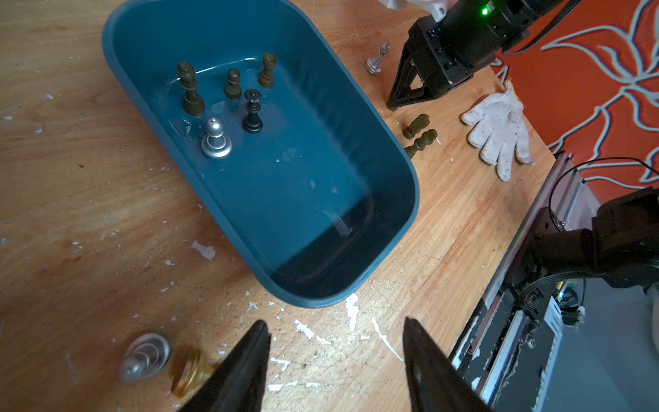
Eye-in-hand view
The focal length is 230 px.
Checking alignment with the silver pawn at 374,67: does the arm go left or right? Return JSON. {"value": "right"}
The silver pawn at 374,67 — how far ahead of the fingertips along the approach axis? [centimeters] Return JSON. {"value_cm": 31.5}
